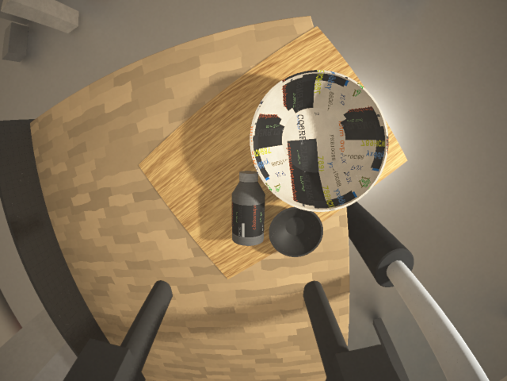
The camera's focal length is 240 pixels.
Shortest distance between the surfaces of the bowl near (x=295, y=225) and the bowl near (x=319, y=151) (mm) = 23
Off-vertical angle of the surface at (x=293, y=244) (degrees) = 44
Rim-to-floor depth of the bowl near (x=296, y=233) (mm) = 30
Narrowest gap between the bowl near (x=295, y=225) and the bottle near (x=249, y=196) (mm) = 9
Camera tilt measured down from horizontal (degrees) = 76
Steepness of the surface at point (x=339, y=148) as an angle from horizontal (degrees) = 1
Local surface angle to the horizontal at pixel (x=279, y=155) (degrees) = 50
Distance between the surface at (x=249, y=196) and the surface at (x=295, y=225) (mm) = 109
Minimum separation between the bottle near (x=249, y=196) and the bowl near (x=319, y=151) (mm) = 21
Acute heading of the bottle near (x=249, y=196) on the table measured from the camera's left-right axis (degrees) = 89
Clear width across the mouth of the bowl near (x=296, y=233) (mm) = 84
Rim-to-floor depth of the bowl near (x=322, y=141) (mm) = 74
